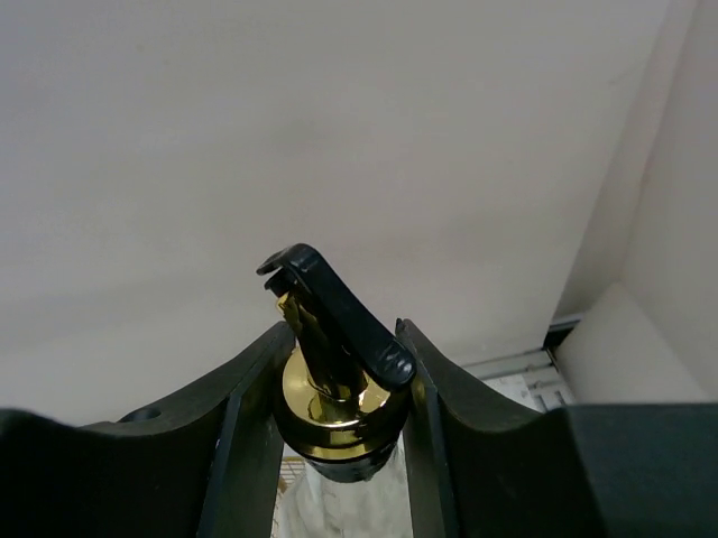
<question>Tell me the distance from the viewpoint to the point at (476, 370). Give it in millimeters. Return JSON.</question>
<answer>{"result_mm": 687}</answer>
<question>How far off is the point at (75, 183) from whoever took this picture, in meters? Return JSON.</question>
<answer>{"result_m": 0.369}</answer>
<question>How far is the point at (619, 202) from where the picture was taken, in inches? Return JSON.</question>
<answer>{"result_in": 19.8}</answer>
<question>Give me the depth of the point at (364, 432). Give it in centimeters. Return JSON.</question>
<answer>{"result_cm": 11.2}</answer>
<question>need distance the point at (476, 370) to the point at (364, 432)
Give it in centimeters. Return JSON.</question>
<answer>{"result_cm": 61.1}</answer>
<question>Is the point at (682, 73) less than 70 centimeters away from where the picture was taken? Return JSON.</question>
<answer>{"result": true}</answer>
